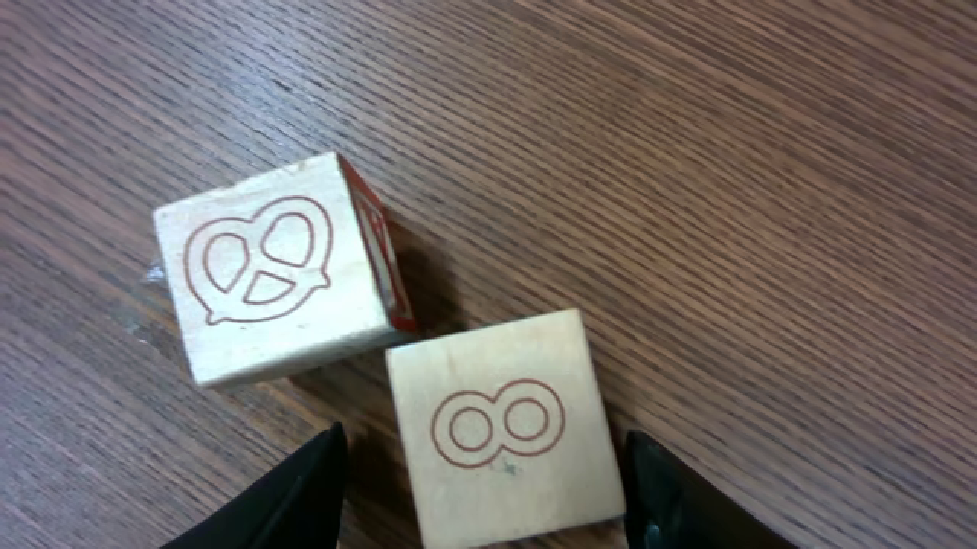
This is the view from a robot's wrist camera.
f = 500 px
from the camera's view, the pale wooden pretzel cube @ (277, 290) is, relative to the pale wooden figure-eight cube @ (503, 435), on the left.
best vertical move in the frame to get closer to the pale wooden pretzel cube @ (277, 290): up
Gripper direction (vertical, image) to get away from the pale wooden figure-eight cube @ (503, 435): down.
